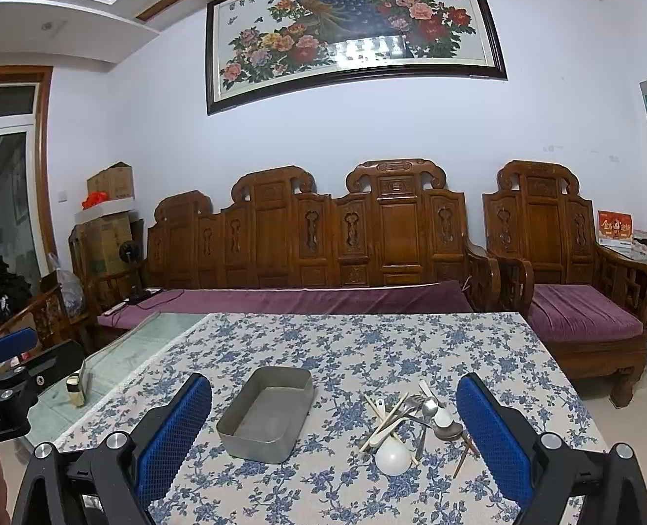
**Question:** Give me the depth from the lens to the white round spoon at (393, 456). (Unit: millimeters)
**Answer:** around 368 millimeters

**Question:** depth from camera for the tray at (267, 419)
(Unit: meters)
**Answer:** around 0.501 meters

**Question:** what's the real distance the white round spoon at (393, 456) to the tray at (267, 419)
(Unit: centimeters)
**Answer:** around 24.8 centimeters

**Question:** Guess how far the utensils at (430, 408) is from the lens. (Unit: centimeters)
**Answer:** around 46.5 centimeters

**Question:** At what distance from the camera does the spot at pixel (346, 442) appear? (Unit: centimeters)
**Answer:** around 43.0 centimeters

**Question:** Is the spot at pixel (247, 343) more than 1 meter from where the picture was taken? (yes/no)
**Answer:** no

